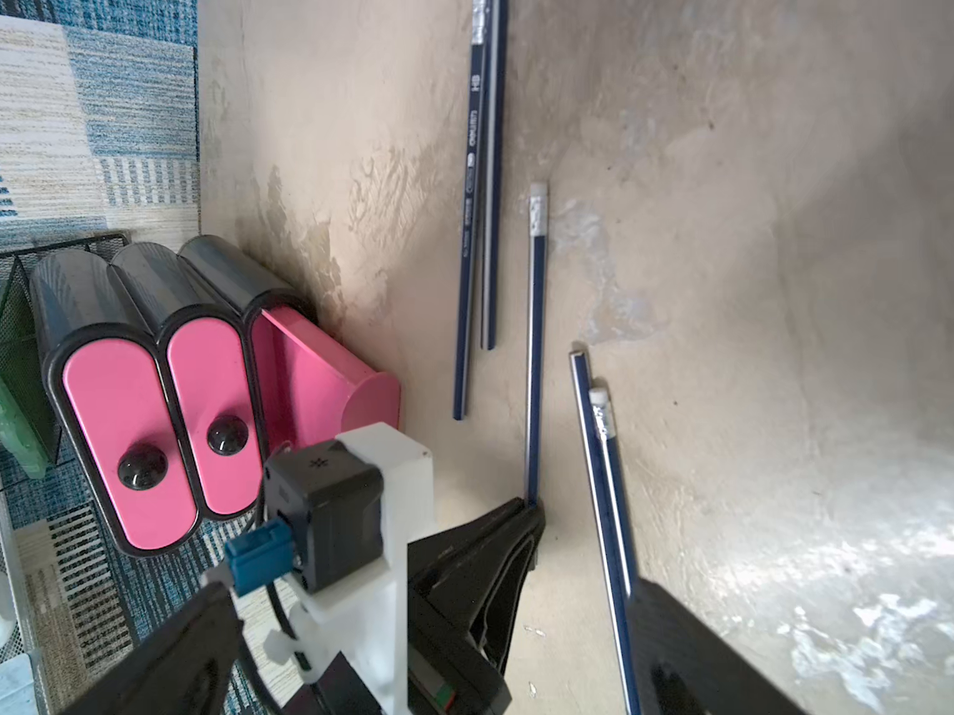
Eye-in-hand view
1. What direction, left or right, puts the gripper in line with the shiny black ball knob near [143, 464]?
left
2. How far forward is the shiny black ball knob near [143, 464], measured from the fingertips along where the gripper points, in centimeters?
17.8
